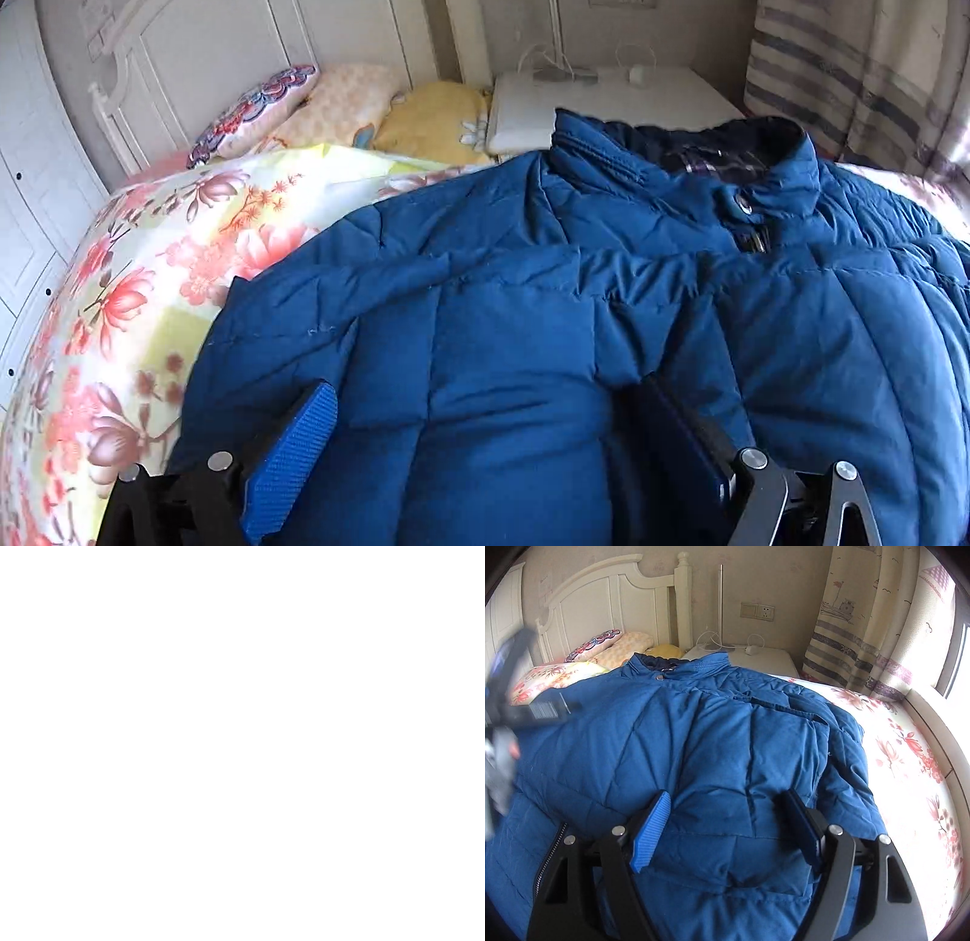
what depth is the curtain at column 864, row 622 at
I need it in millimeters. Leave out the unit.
408

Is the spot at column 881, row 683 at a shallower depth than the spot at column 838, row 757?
No.

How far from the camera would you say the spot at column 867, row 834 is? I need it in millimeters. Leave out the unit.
87

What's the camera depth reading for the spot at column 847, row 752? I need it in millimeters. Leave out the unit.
132

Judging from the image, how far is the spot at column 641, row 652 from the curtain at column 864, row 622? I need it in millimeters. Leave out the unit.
997

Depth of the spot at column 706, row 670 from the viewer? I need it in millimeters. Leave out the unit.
261

